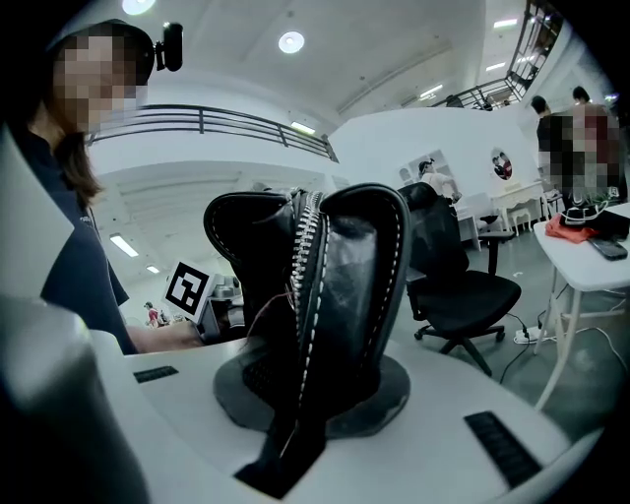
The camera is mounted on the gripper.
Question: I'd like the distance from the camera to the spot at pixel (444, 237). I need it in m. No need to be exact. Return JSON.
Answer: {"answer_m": 0.8}

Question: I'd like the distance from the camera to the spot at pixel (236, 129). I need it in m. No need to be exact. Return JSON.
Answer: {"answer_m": 1.7}

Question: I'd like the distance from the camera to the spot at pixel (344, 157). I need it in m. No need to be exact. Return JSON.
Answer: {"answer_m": 3.2}

